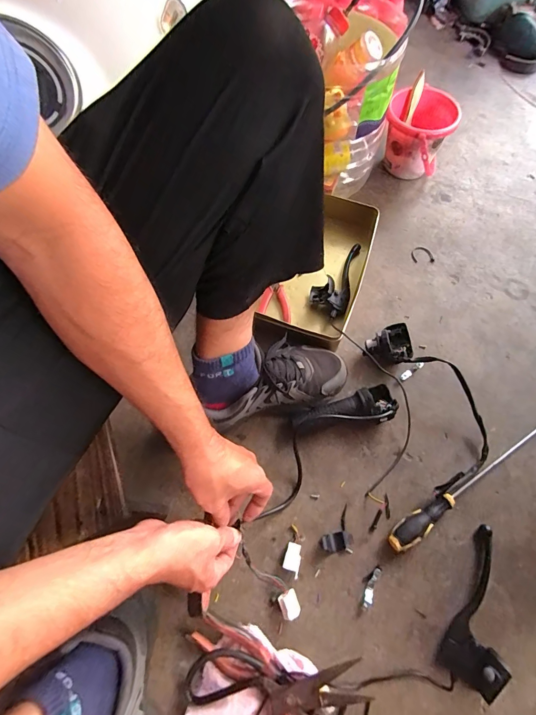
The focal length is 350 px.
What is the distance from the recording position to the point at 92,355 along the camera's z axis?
0.306 m

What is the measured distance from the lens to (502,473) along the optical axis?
1.726 feet

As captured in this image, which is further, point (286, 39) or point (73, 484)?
point (73, 484)

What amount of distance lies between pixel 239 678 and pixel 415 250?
74.1 cm

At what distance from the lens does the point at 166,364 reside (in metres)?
0.323

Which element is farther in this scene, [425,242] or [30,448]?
[425,242]

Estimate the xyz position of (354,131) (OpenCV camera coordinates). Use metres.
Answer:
(0.155, -0.396, 0.564)

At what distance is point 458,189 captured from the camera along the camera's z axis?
2.428 ft

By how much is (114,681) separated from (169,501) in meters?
0.190

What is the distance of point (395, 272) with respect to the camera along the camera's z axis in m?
0.673

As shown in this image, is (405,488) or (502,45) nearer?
(405,488)

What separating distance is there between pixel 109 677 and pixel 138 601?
0.069 m

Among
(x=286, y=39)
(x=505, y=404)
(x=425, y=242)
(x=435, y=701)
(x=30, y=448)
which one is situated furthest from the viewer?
(x=425, y=242)

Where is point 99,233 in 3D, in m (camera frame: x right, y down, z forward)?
(-0.119, -0.091, 0.259)

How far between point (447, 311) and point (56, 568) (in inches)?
25.92

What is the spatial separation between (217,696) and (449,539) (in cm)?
35.9

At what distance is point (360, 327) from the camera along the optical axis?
63.0 centimetres

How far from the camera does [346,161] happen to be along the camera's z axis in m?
0.638

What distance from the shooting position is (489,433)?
0.552 metres

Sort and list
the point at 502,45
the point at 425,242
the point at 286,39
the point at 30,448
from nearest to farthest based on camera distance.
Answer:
the point at 286,39 → the point at 30,448 → the point at 425,242 → the point at 502,45

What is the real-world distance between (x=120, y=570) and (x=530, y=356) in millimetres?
688

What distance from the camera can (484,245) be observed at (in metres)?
0.679

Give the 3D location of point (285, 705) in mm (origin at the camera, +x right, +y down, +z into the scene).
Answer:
(26, 406, 439)
